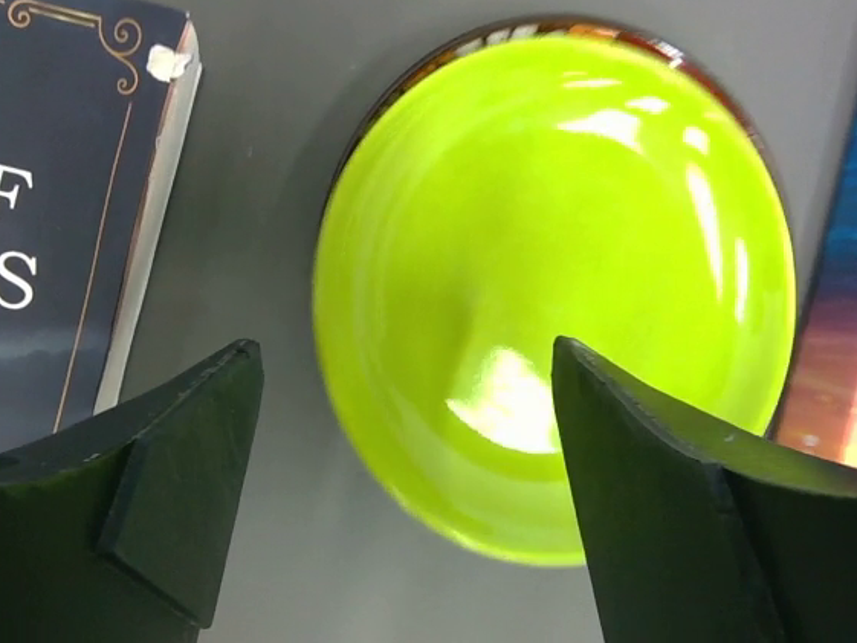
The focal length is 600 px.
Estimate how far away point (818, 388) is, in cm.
21.1
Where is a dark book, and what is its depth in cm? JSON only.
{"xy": [51, 89], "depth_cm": 13.7}
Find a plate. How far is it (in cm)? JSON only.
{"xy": [553, 184], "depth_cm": 18.5}
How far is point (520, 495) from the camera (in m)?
0.182
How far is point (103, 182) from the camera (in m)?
0.138
